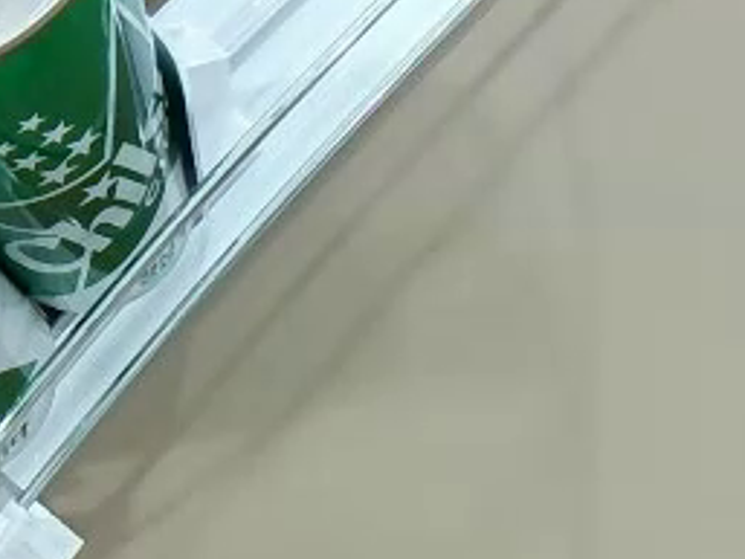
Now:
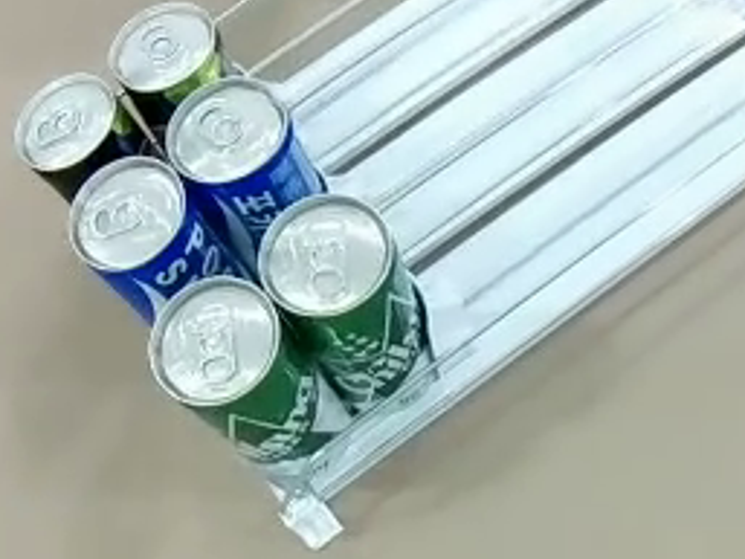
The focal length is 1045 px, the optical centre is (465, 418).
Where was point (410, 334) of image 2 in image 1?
[153, 118]
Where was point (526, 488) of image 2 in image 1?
[401, 389]
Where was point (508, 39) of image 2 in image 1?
out of view
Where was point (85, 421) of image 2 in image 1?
out of view
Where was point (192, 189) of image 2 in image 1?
out of view
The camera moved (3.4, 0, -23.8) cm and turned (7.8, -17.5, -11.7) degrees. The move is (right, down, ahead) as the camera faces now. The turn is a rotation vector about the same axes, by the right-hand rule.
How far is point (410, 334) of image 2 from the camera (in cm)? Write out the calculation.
Match in image 1: (153, 118)
Lens distortion: too large to triangulate
Depth by eye ≈ 44.1 cm
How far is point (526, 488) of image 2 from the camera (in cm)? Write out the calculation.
Match in image 1: (401, 389)
Lens distortion: small
Without the rotation = (401, 389) rotated by (-7.8, 17.5, 11.7) degrees = (717, 554)
Parallax in x = 717 - 526 = 191 px
Pixels from centre = 717 - 465 = 252 px
Depth = (focal length * move right - pixels from centre * move ahead) / parallax = (1045 * 3.4 - 252 * (-23.8)) / 191 = (3553 - (-5997.6)) / 191 = 9550.6 / 191 = 50.0 cm
